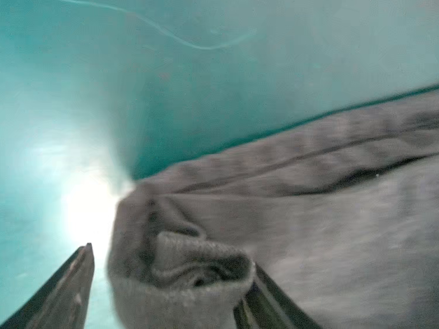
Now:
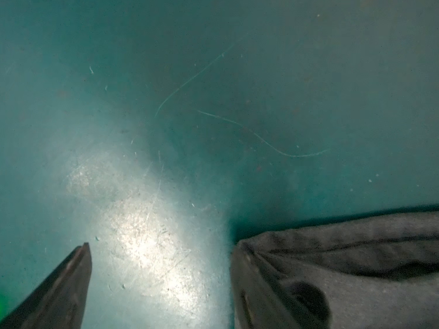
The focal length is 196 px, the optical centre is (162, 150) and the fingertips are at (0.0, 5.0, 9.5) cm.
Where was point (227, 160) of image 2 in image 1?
[119, 72]
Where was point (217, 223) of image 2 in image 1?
[121, 167]
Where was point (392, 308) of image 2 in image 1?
[327, 231]
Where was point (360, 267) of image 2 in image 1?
[291, 188]
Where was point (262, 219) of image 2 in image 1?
[180, 149]
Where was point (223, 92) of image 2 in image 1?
out of view
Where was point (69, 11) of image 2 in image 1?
out of view
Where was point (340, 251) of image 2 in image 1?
[269, 172]
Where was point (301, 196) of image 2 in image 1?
[230, 106]
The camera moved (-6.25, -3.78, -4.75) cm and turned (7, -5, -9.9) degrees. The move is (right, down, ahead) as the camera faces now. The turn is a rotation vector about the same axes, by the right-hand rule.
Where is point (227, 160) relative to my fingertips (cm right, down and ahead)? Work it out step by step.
Match in image 1: (119, 72)
Lens distortion: small
Corrected for the turn = (119, 72) rotated by (-7, 5, 9.9) degrees = (149, 95)
Parallax in x = 149 - 227 = -78 px
Pixels from centre = 149 - 162 = -13 px
Depth = (focal length × move right - pixels from centre × move ahead) / parallax = (196 × (-6.25) - (-13) × (-4.75)) / (-78) = (-1225 - 61.75) / (-78) = -1286.75 / (-78) = 16.5 cm
Right of the camera = (x - centre x) × depth / focal length = (227 - 162) × 16.5 / 196 = 5.5 cm
Down from the camera = (y - centre y) × depth / focal length = (160 - 150) × 16.5 / 196 = 0.8 cm
Offset = (right, down, depth) - fingertips = (5.5, 0.8, 16.5) - (0.0, 5.0, 9.5) = (5.5, -4.2, 7.0) cm
If I closed now, would that point be between the fingertips? no
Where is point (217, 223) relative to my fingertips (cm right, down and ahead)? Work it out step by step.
Match in image 1: (121, 167)
Lens distortion: small
Corrected for the turn = (121, 167) rotated by (-7, 5, 9.9) degrees = (134, 185)
Parallax in x = 134 - 217 = -83 px
Pixels from centre = 134 - 162 = -28 px
Depth = (focal length × move right - pixels from centre × move ahead) / parallax = (196 × (-6.25) - (-28) × (-4.75)) / (-83) = (-1225 - 133) / (-83) = -1358 / (-83) = 16.4 cm
Right of the camera ≈ 4.6 cm
Down from the camera ≈ 5.7 cm
Offset = (right, down, depth) - fingertips = (4.6, 5.7, 16.4) - (0.0, 5.0, 9.5) = (4.6, 0.7, 6.9) cm
If I closed now, would that point be between the fingertips? no
